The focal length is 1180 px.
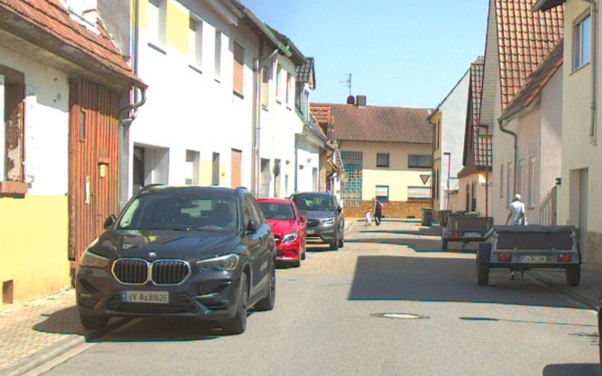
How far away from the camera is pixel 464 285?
66.5 feet

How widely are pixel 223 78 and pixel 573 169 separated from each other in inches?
361

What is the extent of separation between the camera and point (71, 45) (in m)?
16.1

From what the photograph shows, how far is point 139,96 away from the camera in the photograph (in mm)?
22144

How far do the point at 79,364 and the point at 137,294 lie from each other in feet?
5.41

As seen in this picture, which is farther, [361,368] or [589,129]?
[589,129]

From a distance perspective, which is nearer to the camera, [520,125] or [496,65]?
[520,125]

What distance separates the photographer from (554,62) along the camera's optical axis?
34462mm

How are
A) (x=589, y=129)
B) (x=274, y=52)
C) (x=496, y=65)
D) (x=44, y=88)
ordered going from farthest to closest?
(x=496, y=65) > (x=274, y=52) > (x=589, y=129) > (x=44, y=88)

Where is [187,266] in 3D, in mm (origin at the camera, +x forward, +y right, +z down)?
(12583, -1185, 789)

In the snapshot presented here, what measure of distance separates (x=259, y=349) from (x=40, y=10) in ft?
21.5

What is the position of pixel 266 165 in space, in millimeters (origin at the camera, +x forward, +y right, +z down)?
(40614, -1182, -739)

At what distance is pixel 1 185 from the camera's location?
14.6m

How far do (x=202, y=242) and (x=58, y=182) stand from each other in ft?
15.8

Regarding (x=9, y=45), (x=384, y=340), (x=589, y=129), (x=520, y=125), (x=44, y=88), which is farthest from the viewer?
(x=520, y=125)

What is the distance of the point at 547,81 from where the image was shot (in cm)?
3287

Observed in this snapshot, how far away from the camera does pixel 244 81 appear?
115ft

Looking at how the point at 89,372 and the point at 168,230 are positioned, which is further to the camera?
the point at 168,230

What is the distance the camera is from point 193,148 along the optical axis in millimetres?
27020

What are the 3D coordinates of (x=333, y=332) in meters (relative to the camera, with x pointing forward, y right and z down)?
(13.29, 0.36, 1.55)

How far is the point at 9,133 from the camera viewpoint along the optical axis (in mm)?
15679

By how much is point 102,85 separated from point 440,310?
7243 millimetres

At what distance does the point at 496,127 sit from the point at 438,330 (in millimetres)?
32870
